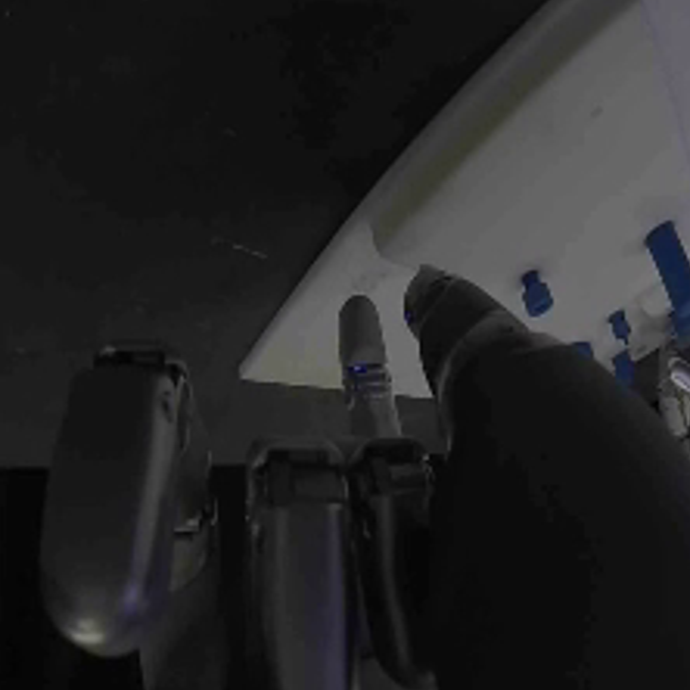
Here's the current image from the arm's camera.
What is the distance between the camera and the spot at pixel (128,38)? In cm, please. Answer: approximately 9.8 centimeters
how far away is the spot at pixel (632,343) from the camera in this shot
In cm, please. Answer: approximately 32.2 centimeters
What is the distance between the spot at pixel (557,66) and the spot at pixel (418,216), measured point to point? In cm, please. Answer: approximately 5.9 centimeters
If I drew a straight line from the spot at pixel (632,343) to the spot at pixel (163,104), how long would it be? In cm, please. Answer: approximately 38.4 centimeters
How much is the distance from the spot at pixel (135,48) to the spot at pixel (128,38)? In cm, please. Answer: approximately 0.3 centimeters
